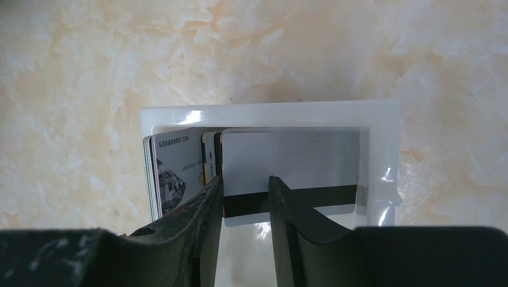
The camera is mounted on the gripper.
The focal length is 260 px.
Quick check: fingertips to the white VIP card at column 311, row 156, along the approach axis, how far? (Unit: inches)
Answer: roughly 0.6 in
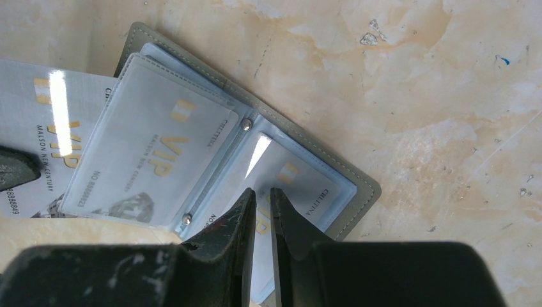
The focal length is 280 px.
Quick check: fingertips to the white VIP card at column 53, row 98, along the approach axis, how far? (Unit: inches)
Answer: roughly 0.4 in
